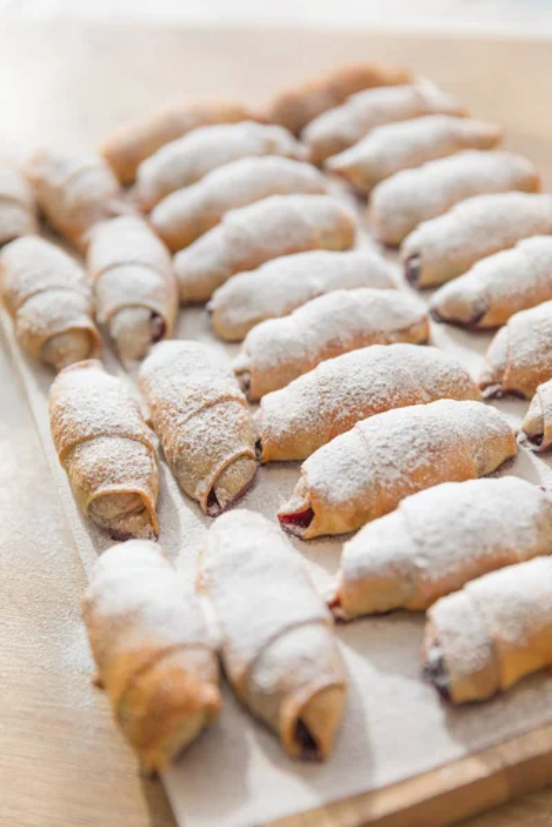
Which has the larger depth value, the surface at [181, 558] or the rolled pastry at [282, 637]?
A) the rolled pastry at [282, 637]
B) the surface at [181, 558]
B

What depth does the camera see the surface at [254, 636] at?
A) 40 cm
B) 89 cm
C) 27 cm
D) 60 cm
A

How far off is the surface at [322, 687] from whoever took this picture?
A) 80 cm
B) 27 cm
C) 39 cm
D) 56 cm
C

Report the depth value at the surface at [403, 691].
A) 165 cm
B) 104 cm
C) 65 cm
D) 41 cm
D

